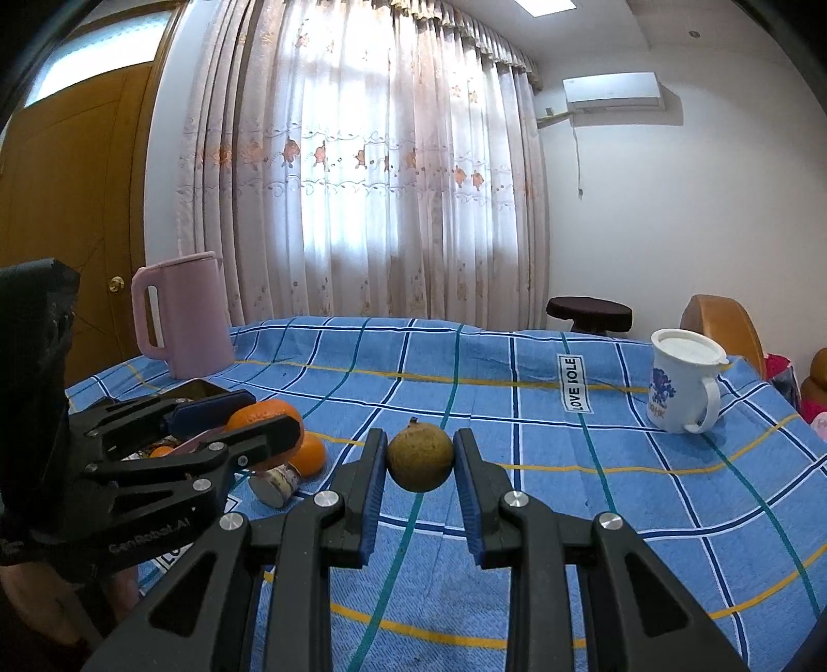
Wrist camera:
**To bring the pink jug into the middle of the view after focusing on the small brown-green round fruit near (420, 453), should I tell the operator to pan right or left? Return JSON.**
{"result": "left"}

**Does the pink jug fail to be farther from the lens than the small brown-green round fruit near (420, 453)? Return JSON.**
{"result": "no"}

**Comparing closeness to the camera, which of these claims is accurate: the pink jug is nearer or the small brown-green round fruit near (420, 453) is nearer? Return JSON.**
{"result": "the small brown-green round fruit is nearer"}

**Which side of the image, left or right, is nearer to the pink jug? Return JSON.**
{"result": "left"}

